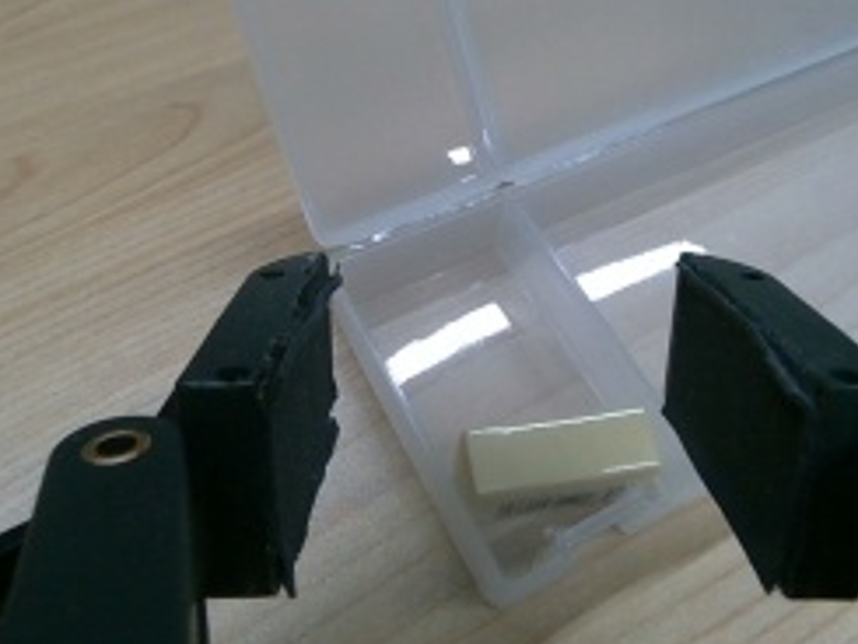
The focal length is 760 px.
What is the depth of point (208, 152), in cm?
18.9
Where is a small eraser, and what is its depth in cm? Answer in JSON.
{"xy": [590, 453], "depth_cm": 14.5}
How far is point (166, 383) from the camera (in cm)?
15.5
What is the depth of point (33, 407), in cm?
15.0
